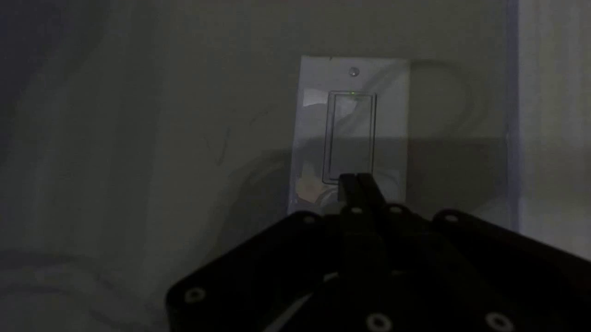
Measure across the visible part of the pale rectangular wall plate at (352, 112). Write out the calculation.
Physical size ≈ 7.9 cm
Edges: (294, 133), (407, 137)
Size in the image = √((407 - 294)² + (137 - 133)²) = 113 px
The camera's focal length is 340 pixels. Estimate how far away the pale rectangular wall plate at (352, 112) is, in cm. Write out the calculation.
Distance = focal length × physical size / size in the image = 340 × 7.9 / 113 = 23.8 cm
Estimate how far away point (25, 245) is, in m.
0.260
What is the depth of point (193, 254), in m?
0.242
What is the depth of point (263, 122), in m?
0.252
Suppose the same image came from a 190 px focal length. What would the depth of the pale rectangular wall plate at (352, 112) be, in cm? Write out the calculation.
Distance = focal length × physical size / size in the image = 190 × 7.9 / 113 = 13.3 cm
